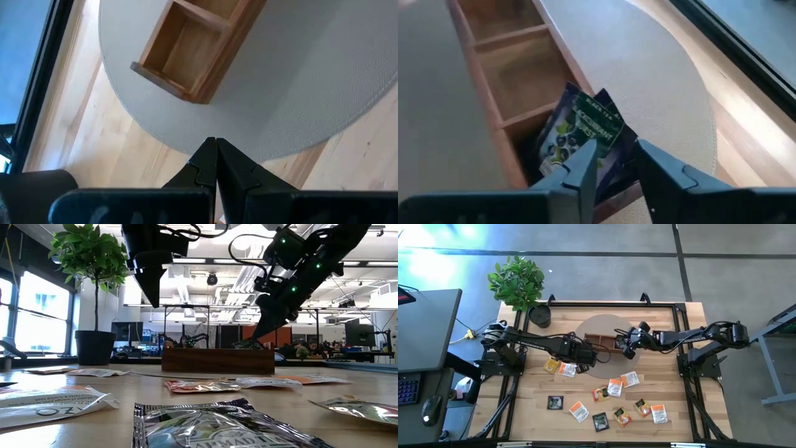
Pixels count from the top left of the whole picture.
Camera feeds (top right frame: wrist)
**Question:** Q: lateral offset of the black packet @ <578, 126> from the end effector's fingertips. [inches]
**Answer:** That's 1.0 in to the left.

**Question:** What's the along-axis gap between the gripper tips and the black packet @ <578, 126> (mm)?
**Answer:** Approximately 16 mm.

